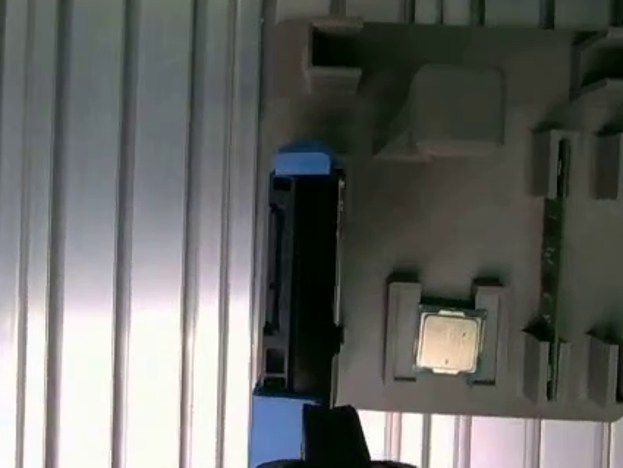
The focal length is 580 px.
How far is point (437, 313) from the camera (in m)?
0.313
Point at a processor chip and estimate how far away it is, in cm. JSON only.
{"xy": [450, 335], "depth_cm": 31.1}
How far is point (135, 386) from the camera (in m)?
0.338
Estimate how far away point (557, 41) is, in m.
0.323
